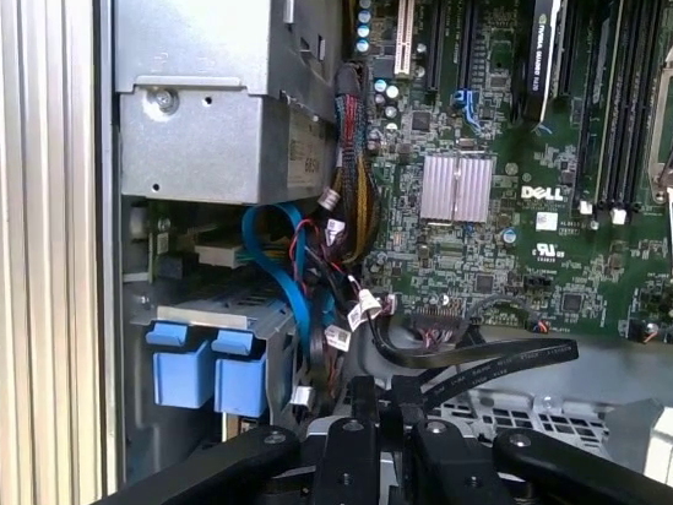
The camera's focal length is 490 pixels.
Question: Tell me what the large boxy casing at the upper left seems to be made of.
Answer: It seems to be made of metal.

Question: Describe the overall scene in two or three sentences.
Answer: The inside of an opened desktop computer is seen from above, with a green circuit board on the right and a metal box at the upper left. Bundles of colored wires and flat blue and black cables run through the middle, and two blue plastic pieces sit at the lower left. Black gripper fingers reach in from the bottom edge.

Question: What's nearer the camera in this picture, the surface at (262, 145) or the surface at (47, 179)? Tell me briefly.
Answer: The surface at (262, 145) is nearer the lens.

Question: The point near (183, 378) and the motherboard near (505, 228): which one is nearer to the camera? Tell me briefly.
Answer: Pretty sure it's the point near (183, 378).

Question: Tell me the distance from the viewpoint to the surface at (456, 94). Tell me briefly.
Answer: It's 0.301 m away.

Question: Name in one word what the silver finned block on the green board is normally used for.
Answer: Cooling

